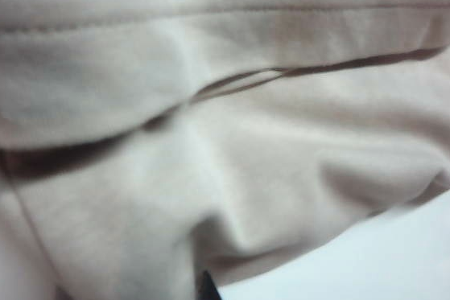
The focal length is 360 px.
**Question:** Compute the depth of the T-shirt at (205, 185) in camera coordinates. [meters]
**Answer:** About 0.101 m

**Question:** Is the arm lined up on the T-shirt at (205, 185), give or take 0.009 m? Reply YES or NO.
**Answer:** NO

